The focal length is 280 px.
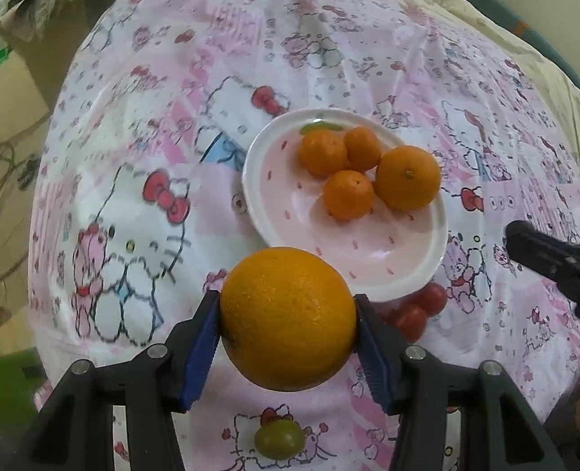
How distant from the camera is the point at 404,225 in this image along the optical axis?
0.837 feet

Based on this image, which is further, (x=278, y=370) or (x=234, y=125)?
(x=234, y=125)

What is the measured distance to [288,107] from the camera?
277 millimetres

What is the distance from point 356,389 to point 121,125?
30.1cm

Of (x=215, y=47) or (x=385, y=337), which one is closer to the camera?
(x=385, y=337)

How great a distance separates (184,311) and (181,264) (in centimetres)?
3.3

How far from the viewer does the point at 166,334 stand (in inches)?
6.30

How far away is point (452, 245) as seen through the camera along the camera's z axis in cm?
25.1

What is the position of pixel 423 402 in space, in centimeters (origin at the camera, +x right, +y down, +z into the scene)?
(3.3, 4.1, 5.3)

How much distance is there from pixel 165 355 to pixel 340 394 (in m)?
0.16

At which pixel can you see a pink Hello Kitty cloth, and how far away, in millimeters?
(128, 218), 179 millimeters

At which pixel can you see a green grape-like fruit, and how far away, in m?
(278, 438), 0.139 m

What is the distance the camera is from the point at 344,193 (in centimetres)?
21.7

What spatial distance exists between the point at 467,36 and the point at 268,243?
910 millimetres

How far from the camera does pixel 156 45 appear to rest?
0.26m

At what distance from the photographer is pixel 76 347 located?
0.454 feet

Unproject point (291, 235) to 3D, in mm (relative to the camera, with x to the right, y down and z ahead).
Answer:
(1, 0, 221)

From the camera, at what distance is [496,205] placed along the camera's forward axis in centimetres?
28.8
